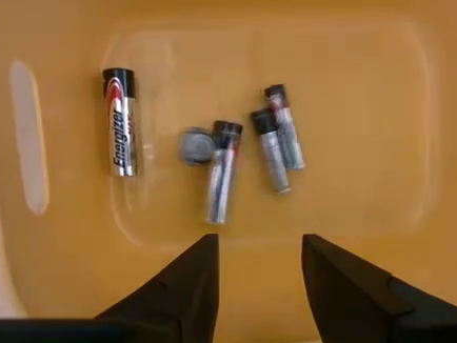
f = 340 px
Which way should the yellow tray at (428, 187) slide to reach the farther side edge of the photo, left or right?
left
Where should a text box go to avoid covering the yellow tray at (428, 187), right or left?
left
